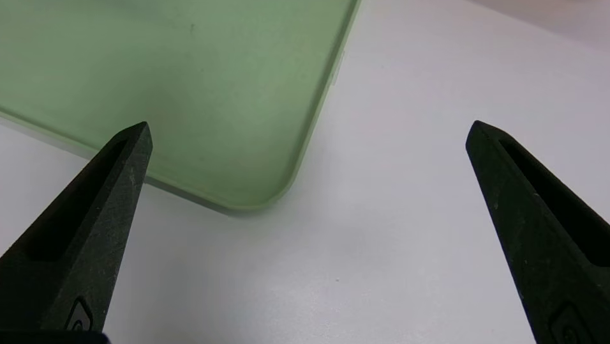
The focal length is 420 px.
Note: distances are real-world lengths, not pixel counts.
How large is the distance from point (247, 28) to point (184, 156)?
0.107 m

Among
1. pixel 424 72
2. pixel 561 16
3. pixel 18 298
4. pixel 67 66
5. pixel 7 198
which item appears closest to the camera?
pixel 18 298

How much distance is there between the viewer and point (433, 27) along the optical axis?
0.328 m

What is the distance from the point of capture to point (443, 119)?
1.013 ft

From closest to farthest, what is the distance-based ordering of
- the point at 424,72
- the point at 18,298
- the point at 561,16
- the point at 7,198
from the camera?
the point at 18,298 < the point at 7,198 < the point at 424,72 < the point at 561,16

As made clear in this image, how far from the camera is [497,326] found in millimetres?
279

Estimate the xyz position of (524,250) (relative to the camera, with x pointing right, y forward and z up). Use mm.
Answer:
(46, 92, -17)

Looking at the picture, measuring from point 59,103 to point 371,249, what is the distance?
0.749 ft

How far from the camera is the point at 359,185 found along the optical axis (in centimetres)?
28.6

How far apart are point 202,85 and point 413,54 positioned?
16.0cm

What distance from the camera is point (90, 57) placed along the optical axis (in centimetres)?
27.3

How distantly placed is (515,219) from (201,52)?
247mm

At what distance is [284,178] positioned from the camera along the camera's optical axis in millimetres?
276

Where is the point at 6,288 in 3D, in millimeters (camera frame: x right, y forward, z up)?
(-48, 64, -19)

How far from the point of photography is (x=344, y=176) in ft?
0.937

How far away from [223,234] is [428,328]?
142 mm

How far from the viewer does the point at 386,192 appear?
0.288 m

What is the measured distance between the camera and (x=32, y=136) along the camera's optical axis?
0.256m

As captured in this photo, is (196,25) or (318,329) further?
(196,25)

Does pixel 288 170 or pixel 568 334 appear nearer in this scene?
pixel 568 334

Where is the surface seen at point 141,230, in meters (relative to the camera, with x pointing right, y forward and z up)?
(-0.103, 0.255, -0.037)

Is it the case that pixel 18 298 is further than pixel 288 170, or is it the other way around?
pixel 288 170

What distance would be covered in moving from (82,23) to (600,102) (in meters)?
0.393
